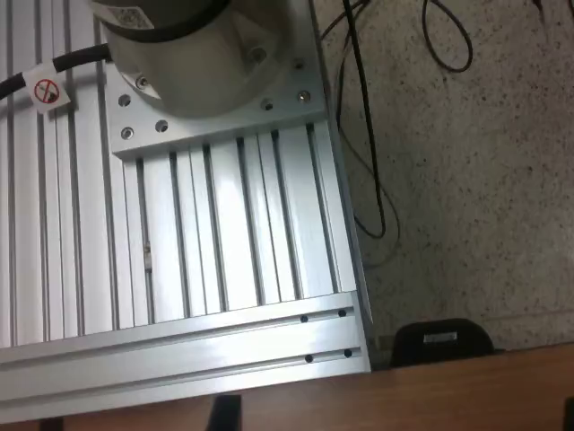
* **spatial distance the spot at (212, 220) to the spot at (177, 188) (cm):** 4.5
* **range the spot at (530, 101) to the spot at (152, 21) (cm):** 107.2
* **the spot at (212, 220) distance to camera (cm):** 45.5
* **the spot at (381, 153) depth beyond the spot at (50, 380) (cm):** 81.2
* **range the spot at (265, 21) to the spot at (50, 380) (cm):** 32.9
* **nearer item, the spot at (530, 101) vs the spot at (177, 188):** spot at (177, 188)
